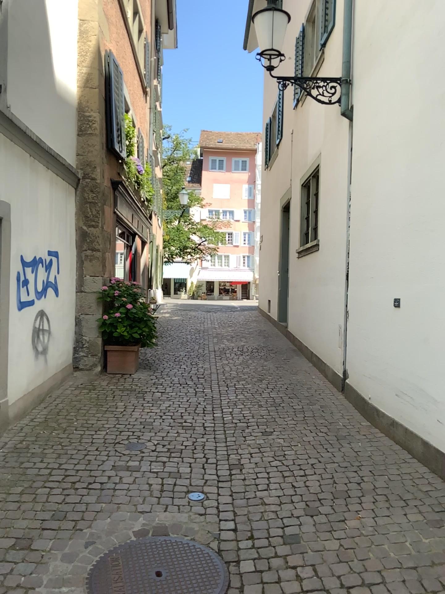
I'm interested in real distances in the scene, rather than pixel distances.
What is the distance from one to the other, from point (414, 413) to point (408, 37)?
3.12 meters

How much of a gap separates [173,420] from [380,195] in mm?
2970

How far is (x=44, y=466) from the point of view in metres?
3.71

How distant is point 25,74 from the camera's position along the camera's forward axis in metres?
4.83

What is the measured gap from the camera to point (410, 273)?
13.3 feet

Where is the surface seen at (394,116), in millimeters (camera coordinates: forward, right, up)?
(4434, 1533, 1609)

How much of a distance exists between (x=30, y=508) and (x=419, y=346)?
9.88 ft

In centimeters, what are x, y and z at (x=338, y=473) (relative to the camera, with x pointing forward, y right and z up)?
(366, 85, -132)

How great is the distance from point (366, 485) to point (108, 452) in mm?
2021

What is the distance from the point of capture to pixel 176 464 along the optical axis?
3879 mm

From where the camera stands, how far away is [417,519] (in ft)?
9.77

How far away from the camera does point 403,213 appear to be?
4.22m

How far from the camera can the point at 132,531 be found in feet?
9.64

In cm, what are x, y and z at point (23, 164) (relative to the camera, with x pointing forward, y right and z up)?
(477, -194, 126)

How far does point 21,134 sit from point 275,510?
3.90 m

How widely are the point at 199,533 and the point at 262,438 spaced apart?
1560mm

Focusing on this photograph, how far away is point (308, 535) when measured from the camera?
287 centimetres

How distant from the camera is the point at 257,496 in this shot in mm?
3367
